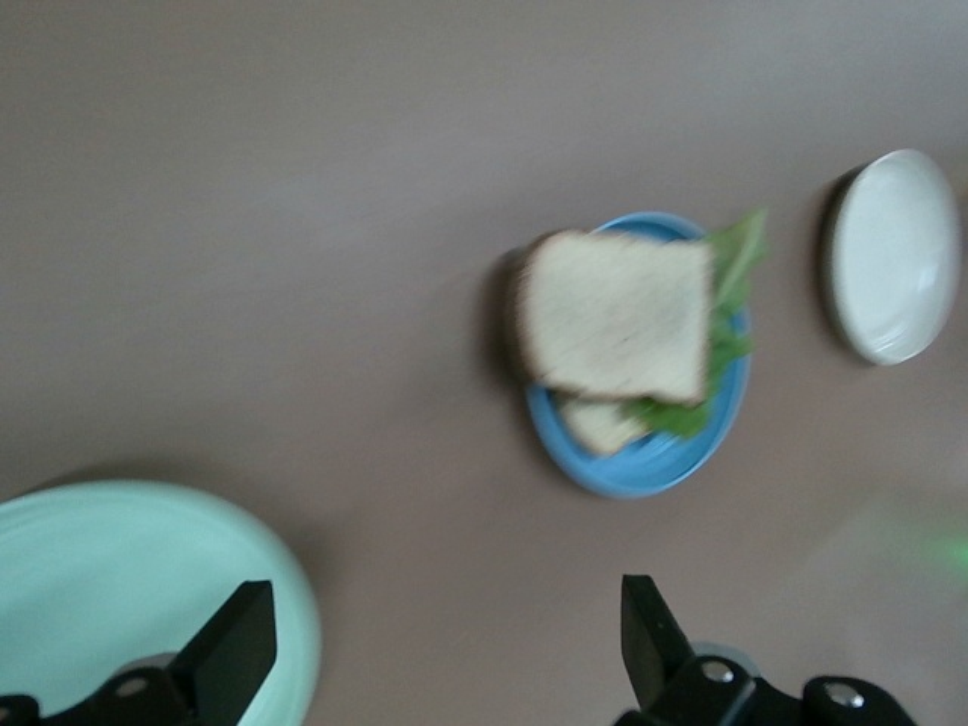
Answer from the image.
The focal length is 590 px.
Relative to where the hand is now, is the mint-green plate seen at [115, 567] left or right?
Left
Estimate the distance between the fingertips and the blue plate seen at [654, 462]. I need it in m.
About 0.311 metres
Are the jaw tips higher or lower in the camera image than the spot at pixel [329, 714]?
Higher
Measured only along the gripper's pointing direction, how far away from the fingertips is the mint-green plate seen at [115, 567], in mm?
About 118 millimetres
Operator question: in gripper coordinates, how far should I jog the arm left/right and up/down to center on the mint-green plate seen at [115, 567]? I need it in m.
0.173 metres to the left, then 0.046 metres down
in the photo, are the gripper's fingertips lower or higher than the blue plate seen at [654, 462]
Lower
